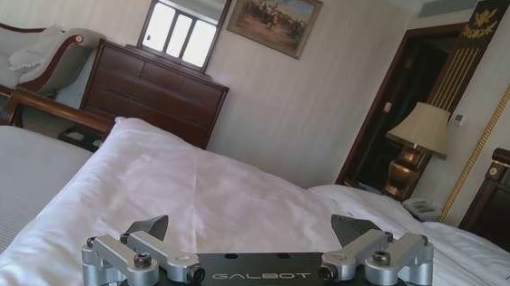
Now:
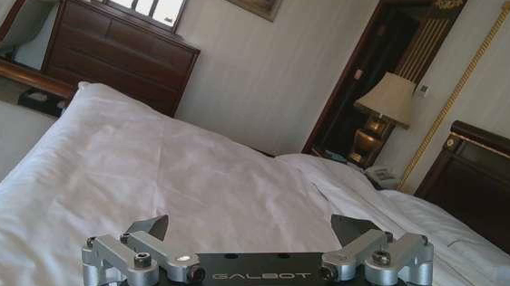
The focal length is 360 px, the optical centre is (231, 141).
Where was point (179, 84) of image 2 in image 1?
[209, 121]
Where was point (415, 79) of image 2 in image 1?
[448, 108]
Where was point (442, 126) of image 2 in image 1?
[482, 154]
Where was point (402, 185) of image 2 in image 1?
[444, 217]
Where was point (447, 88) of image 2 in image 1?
[484, 115]
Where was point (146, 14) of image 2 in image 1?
[176, 56]
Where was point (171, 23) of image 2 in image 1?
[200, 63]
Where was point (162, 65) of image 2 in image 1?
[193, 103]
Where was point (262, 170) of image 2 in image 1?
[297, 199]
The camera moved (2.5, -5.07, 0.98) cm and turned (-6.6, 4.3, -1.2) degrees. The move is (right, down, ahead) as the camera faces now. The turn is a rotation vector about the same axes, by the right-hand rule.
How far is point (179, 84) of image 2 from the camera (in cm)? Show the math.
Same point in image 1: (209, 121)
Lens distortion: small
Corrected for the turn = (209, 121) rotated by (6.6, -4.3, 1.2) degrees = (182, 78)
Parallax in y = 78 - 84 = -6 px, too small to triangulate
Depth by eye ~ 309.6 cm
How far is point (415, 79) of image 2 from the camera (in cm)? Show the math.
Same point in image 1: (448, 108)
Lens distortion: small
Corrected for the turn = (448, 108) rotated by (6.6, -4.3, 1.2) degrees = (417, 72)
Parallax in y = 72 - 79 = -7 px, too small to triangulate
Depth by eye ~ 275.6 cm
